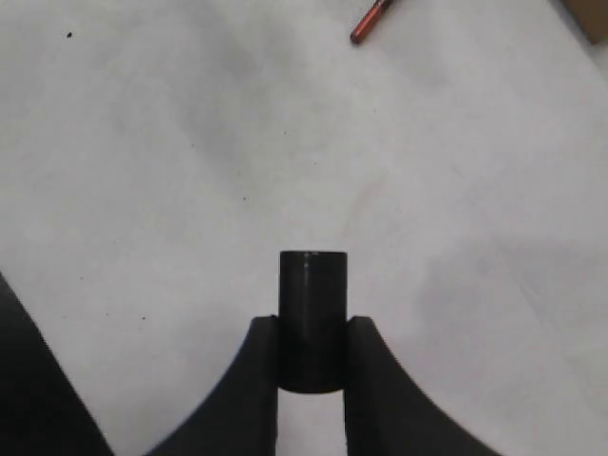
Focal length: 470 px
**Question:** i wonder if the short black sleeve is wider than 4 cm
(yes/no)
**Answer:** no

**Question:** The short black sleeve — real length in centimetres?
**Answer:** 3.3 cm

**Question:** How far off is the short black sleeve from whoever took this picture in centimetres?
**Answer:** 11.2 cm

